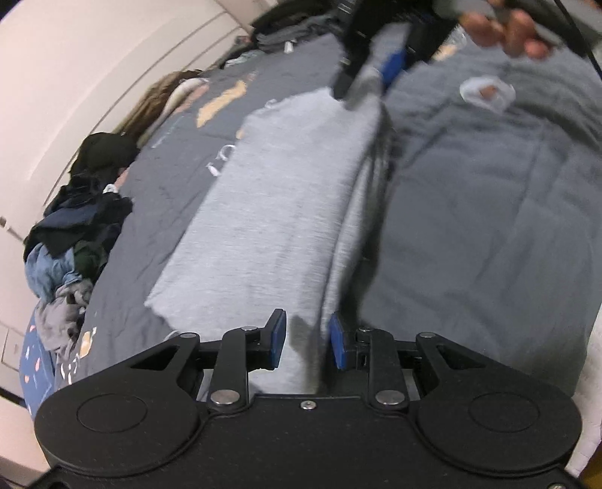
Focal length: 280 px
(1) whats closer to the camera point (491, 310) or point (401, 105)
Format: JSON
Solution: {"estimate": "point (491, 310)"}
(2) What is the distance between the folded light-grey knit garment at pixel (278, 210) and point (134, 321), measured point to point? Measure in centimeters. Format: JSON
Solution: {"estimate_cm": 27.5}
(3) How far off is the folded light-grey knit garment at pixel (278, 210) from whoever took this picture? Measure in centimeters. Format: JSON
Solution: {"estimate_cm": 25.0}
